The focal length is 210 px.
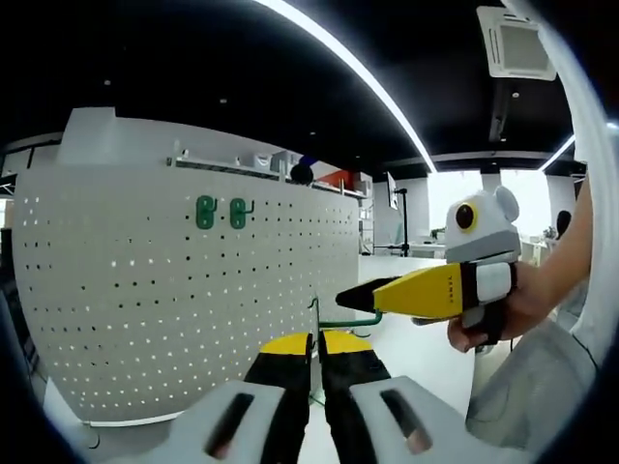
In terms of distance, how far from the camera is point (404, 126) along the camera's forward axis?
8.079 feet

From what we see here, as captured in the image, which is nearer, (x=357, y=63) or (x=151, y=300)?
(x=151, y=300)

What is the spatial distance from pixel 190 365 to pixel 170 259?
0.520 ft

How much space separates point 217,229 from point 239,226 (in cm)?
3.6

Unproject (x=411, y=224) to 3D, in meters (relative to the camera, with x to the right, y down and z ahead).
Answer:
(2.568, -0.298, 4.825)

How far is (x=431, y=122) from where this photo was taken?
270.1 cm

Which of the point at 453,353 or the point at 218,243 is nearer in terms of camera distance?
the point at 218,243

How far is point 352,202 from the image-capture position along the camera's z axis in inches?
20.43

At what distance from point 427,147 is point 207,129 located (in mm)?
4239

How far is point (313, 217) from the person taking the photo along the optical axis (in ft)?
1.33

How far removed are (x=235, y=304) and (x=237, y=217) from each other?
0.13m

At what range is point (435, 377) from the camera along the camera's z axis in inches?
11.00

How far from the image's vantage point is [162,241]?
200 millimetres

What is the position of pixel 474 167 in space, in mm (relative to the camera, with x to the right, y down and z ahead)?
(4325, -1825, 3928)

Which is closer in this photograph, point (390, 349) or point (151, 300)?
point (151, 300)

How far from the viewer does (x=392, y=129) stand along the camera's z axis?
3.11 meters

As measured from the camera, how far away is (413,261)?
166.9 centimetres
